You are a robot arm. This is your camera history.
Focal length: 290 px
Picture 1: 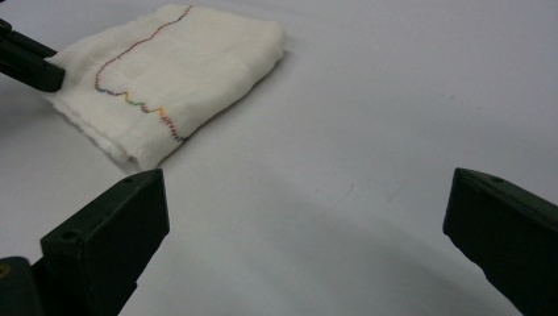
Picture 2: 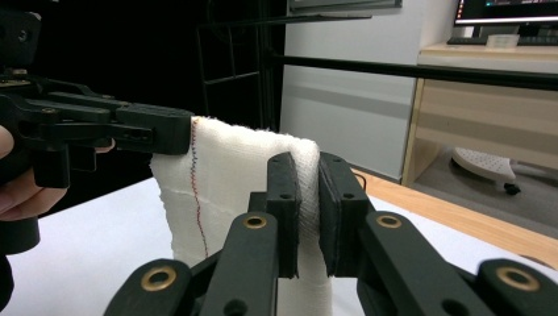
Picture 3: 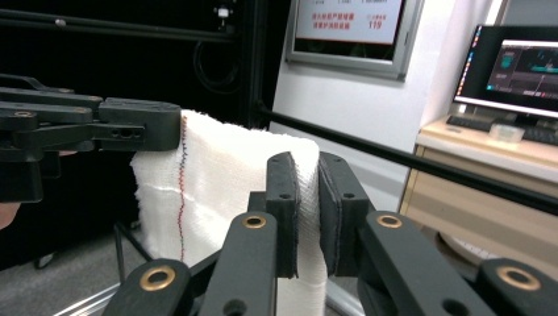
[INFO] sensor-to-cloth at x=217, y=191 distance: 6.3 inches
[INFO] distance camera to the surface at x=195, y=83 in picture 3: 52.9 inches
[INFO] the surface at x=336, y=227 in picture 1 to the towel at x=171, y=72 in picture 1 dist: 6.2 inches
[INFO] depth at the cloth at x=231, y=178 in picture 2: 6.3 inches
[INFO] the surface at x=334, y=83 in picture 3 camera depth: 53.6 inches
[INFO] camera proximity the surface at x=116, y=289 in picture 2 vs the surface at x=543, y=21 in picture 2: the surface at x=116, y=289 in picture 2
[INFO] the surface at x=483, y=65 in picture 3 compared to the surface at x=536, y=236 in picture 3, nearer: the surface at x=536, y=236 in picture 3
